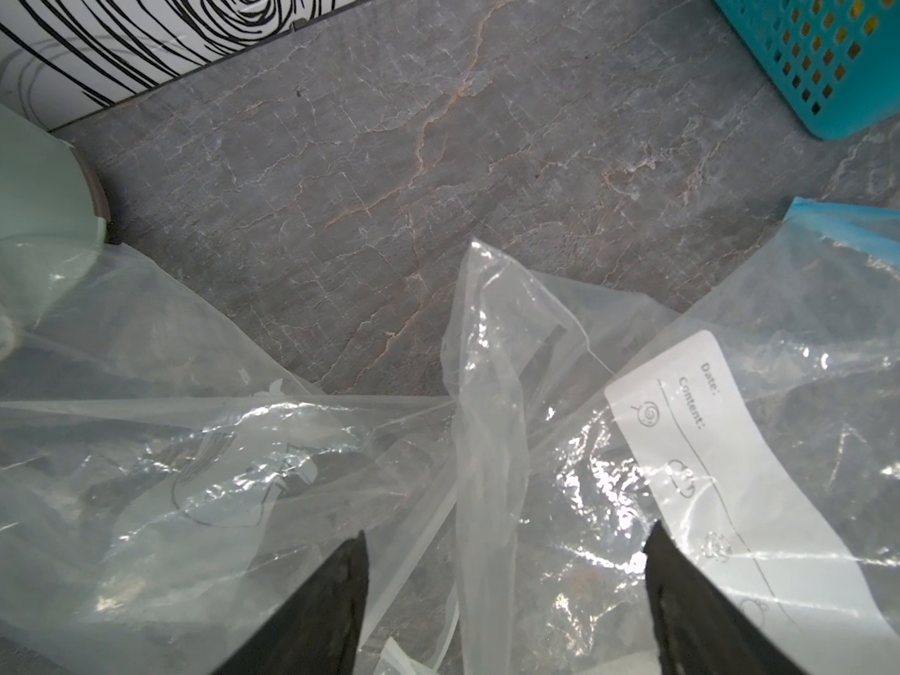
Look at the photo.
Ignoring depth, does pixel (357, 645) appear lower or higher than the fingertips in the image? lower
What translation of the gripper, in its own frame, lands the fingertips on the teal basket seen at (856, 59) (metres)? right: 0.182; up: 0.121; forward: 0.171
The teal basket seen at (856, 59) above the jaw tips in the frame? yes
